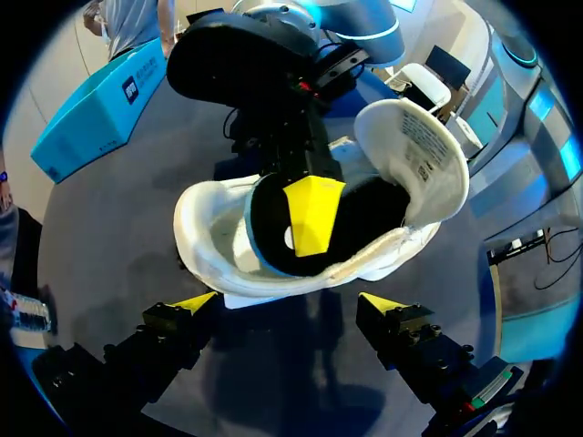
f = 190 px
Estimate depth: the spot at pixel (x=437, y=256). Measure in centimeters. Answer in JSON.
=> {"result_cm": 21.2}
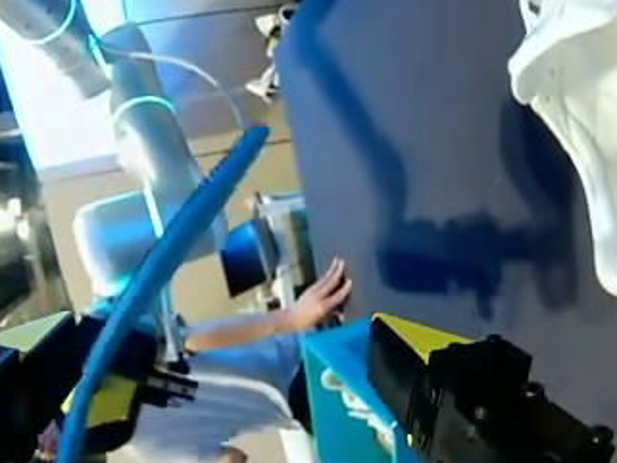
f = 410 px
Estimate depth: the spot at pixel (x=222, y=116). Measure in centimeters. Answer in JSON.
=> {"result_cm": 218.4}
